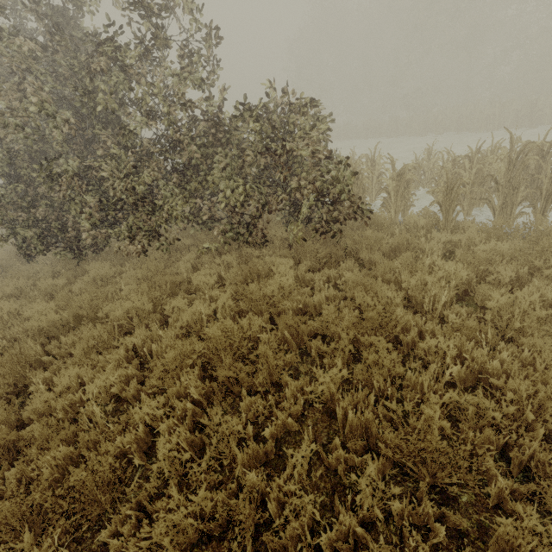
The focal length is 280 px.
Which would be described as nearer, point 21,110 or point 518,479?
point 518,479

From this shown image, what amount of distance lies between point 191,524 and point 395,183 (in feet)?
24.3

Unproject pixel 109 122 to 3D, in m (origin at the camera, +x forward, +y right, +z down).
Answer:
(6.71, -4.03, -3.72)

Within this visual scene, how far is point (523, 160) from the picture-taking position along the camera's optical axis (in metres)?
5.87

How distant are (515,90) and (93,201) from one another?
32459 mm

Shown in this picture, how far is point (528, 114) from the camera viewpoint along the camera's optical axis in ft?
60.3

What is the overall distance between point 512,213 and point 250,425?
7.18m

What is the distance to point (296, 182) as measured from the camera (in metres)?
5.73

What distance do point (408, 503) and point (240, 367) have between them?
2.18 meters

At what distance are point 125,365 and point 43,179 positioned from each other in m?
5.08

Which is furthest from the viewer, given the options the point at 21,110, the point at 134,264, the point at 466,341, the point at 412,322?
the point at 134,264

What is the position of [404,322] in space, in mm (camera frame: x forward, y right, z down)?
(3807, 1778, 636)

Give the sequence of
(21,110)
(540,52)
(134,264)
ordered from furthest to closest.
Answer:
(540,52), (134,264), (21,110)

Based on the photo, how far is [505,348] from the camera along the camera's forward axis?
3.22 metres

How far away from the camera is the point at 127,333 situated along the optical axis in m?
5.33

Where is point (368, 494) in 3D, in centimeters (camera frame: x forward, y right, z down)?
(208, 70, 165)

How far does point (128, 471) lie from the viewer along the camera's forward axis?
109 inches

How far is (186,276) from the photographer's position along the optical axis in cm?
649

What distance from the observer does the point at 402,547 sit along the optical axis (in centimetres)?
211

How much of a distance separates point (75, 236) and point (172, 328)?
16.8 ft

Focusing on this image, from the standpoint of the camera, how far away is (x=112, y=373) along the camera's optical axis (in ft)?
13.1

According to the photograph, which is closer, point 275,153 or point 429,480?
point 429,480
